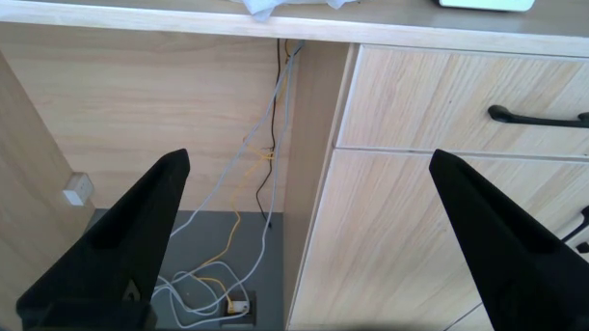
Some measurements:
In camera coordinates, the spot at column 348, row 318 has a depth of 72 centimeters.
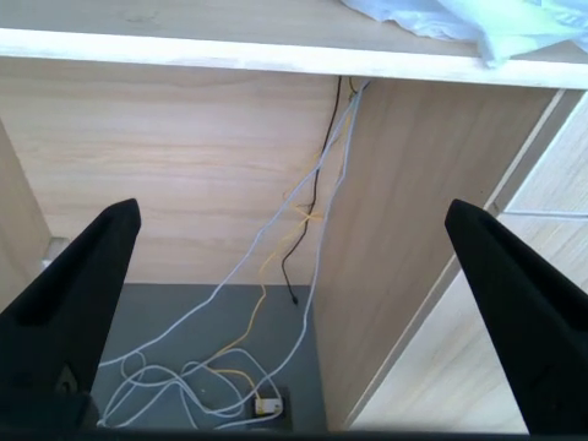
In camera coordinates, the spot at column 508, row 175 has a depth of 37 centimeters.
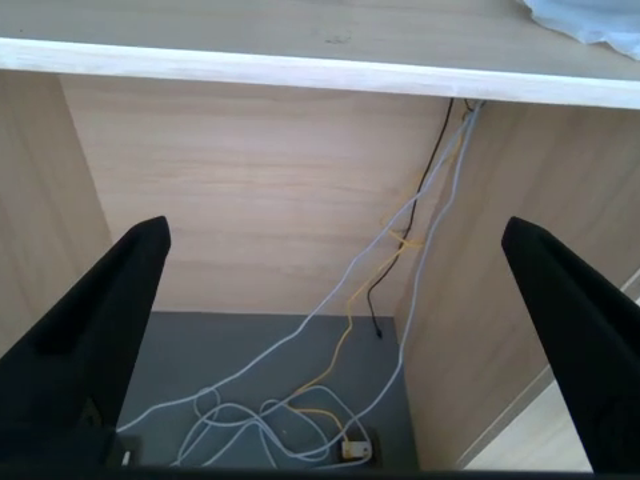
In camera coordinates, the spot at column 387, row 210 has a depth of 94 centimeters.
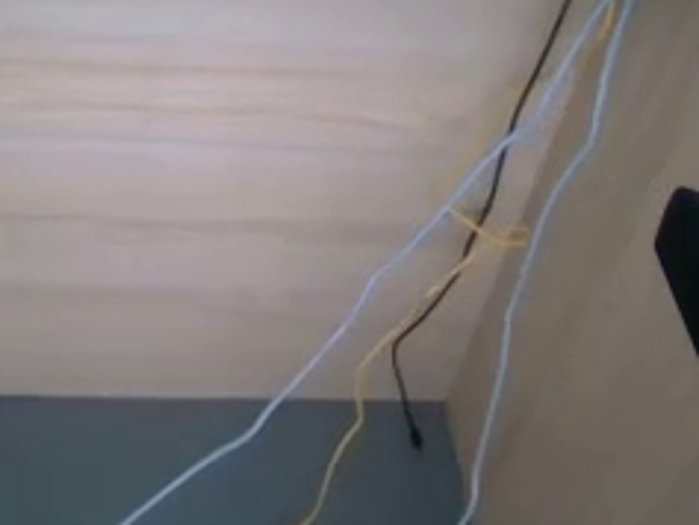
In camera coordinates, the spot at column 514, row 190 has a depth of 99 centimeters.
